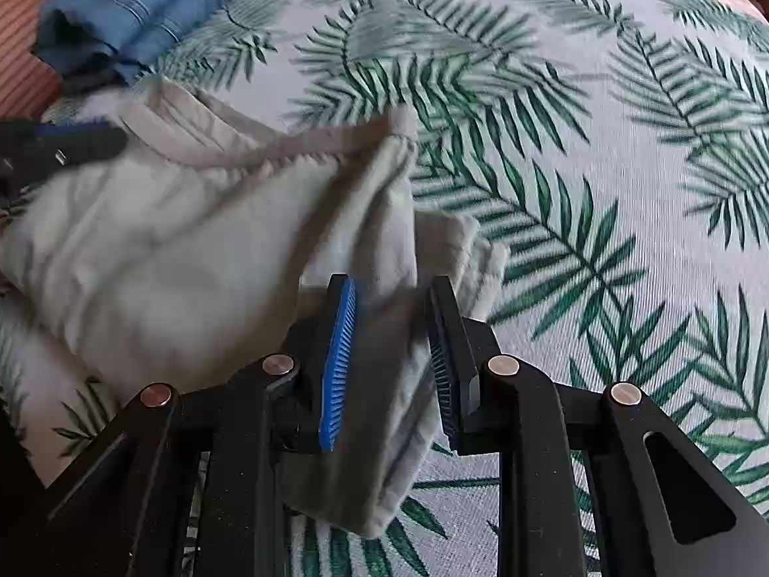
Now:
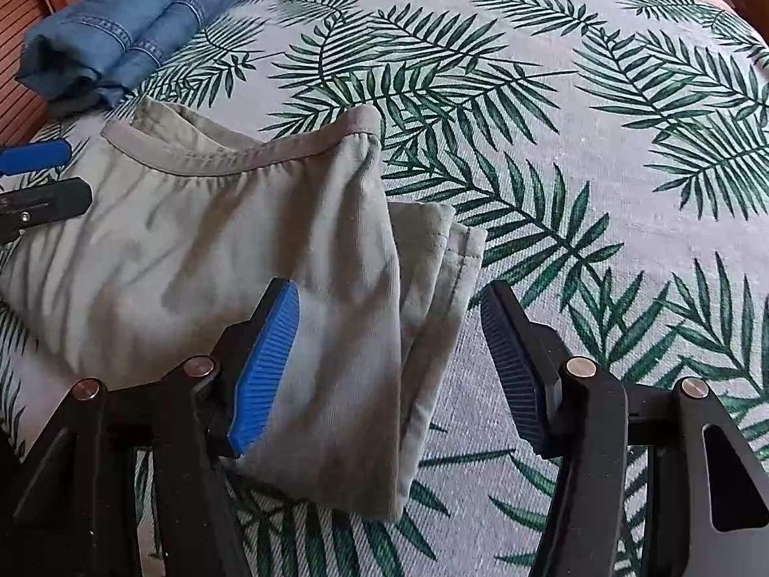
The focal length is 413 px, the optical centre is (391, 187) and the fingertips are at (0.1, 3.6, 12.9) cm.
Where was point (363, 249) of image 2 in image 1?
[381, 261]
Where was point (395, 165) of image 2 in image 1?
[418, 167]
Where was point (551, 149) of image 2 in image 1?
[581, 160]
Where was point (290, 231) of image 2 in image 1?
[309, 235]
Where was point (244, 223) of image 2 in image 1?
[263, 221]
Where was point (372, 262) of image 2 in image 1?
[389, 275]
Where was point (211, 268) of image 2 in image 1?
[225, 263]
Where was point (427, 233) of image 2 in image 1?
[448, 248]
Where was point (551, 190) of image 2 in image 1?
[578, 206]
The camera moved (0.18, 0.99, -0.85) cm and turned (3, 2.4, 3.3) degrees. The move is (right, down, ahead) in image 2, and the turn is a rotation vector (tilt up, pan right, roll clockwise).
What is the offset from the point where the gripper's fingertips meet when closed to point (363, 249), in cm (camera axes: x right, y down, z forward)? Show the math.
Match in image 1: (381, 261)
Lens distortion: small
Corrected for the turn = (381, 261) rotated by (-3, -2.4, -3.3) degrees = (368, 285)
Shift in y = 285 − 249 = 36 px
Pixels from centre = 285 − 187 = 98 px
Depth = (focal length × move down − pixels from centre × move ahead) ÷ shift = (413 × 0.99 − 98 × (-0.85)) ÷ 36 = (408.87 − (-83.3)) ÷ 36 = 492.17 ÷ 36 = 13.7 cm
Right of the camera = (x − centre x) × depth ÷ focal length = (363 − 391) × 13.7 ÷ 413 = -0.9 cm
Down from the camera = (y − centre y) × depth ÷ focal length = (249 − 187) × 13.7 ÷ 413 = 2.1 cm
From the fingertips = (right, down, depth) − fingertips = (-0.9, 2.1, 13.7) − (0.1, 3.6, 12.9) = (-1.0, -1.5, 0.8) cm
Would the fingertips close on that exact spot? maybe
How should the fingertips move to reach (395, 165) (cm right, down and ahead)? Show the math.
Match in image 1: (418, 167)
Lens distortion: small
Corrected for the turn = (418, 167) rotated by (-3, -2.4, -3.3) degrees = (400, 188)
Shift in y = 188 − 165 = 23 px
Pixels from centre = 188 − 187 = 1 px
Depth = (focal length × move down − pixels from centre × move ahead) ÷ shift = (413 × 0.99 − 1 × (-0.85)) ÷ 23 = (408.87 − (-0.85)) ÷ 23 = 409.72 ÷ 23 = 17.8 cm
Right of the camera = (x − centre x) × depth ÷ focal length = (395 − 391) × 17.8 ÷ 413 = 0.2 cm
Down from the camera = (y − centre y) × depth ÷ focal length = (165 − 187) × 17.8 ÷ 413 = -0.9 cm
From the fingertips = (right, down, depth) − fingertips = (0.2, -0.9, 17.8) − (0.1, 3.6, 12.9) = (0.1, -4.5, 4.9) cm
Would the fingertips close on that exact spot? no
